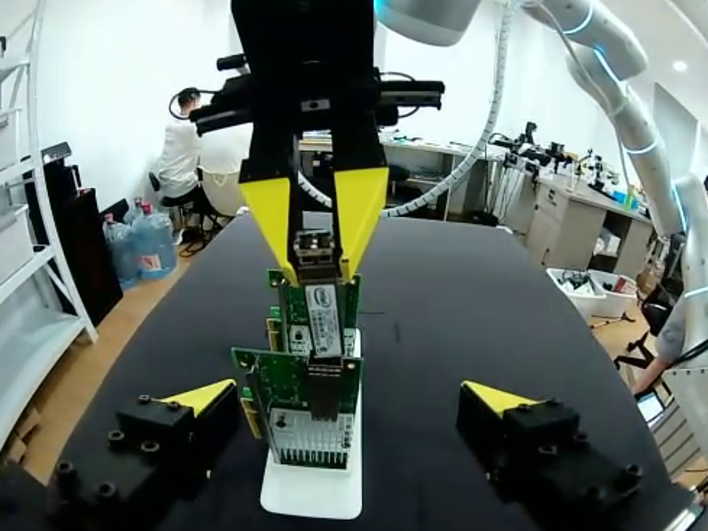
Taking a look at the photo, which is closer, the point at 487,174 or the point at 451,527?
the point at 451,527

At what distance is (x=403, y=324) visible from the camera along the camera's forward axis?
15.52 inches

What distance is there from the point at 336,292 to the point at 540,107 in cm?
334.8

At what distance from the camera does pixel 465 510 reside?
0.591 feet

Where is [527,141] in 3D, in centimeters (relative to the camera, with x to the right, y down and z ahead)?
(132.6, -95.7, 191.5)

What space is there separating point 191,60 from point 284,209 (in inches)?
135.60

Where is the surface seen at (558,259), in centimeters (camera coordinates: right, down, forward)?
(137.3, -4.9, 171.9)

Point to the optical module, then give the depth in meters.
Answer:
(314, 255), 0.103 meters

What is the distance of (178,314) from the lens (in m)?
0.371

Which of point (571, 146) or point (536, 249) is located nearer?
point (536, 249)

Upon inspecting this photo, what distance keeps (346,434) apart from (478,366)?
225 millimetres

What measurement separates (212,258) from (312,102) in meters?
0.444

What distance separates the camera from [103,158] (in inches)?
61.74

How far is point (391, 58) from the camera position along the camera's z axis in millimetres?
2363

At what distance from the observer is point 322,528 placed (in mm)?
166

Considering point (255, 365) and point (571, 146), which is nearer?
point (255, 365)

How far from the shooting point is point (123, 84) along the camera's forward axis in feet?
5.066

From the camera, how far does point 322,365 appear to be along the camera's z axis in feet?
0.417
